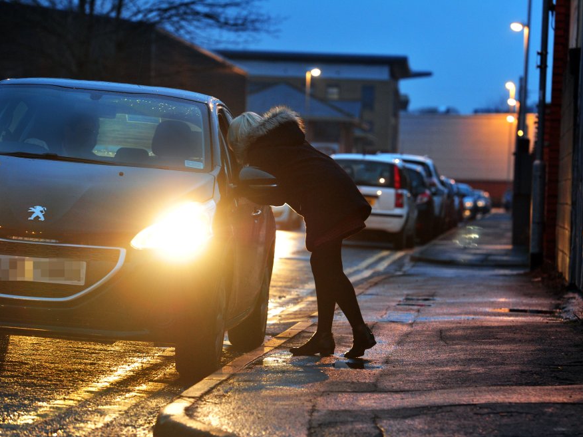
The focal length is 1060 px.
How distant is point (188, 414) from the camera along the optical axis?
4881mm

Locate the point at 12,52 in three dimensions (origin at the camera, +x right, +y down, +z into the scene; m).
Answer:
(-10.31, -6.14, 39.05)

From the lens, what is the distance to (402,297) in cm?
1148

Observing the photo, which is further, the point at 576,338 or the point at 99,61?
the point at 99,61

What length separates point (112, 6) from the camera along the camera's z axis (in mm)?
30620

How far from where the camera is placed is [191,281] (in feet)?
18.6

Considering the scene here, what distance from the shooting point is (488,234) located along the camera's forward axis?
2888 cm

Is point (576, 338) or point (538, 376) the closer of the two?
point (538, 376)

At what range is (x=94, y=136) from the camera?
6.66 meters

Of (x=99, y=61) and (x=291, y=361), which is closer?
(x=291, y=361)

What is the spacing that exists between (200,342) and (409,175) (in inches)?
705

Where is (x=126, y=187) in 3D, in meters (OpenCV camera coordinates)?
(-0.91, -0.17, 5.85)

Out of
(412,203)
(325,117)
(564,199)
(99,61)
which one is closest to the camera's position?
(564,199)

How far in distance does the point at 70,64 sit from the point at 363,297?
70.9 ft

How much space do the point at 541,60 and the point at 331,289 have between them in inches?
361

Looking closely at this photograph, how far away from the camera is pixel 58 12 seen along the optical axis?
31004mm

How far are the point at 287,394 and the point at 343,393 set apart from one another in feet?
0.94

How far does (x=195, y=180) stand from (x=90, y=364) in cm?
139

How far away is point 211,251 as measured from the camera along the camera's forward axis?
232 inches

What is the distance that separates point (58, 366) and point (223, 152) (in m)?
1.69

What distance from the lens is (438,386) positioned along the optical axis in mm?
5633

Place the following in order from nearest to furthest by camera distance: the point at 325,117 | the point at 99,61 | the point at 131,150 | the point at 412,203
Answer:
1. the point at 131,150
2. the point at 412,203
3. the point at 99,61
4. the point at 325,117

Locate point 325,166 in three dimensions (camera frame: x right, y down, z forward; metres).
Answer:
(0.21, -0.33, 6.70)
